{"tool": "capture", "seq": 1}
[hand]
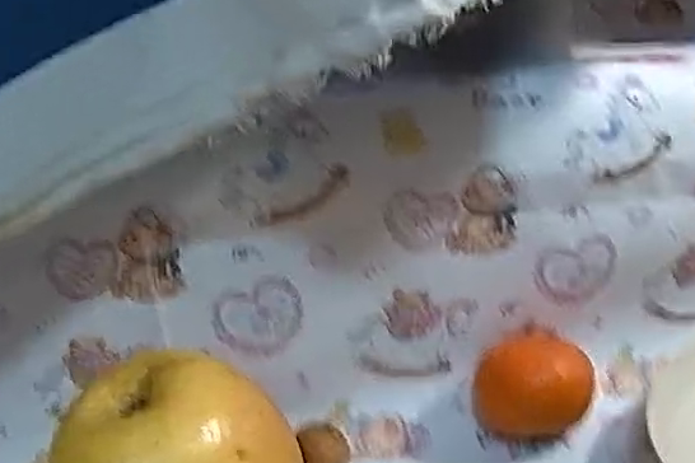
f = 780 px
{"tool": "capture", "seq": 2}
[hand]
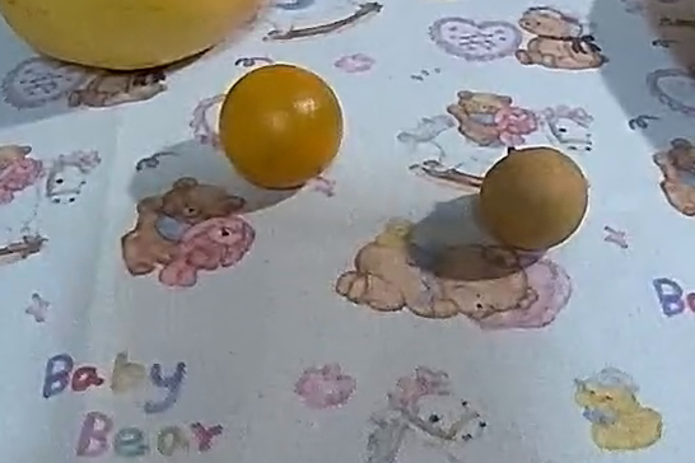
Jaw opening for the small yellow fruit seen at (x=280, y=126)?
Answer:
0.028 m.
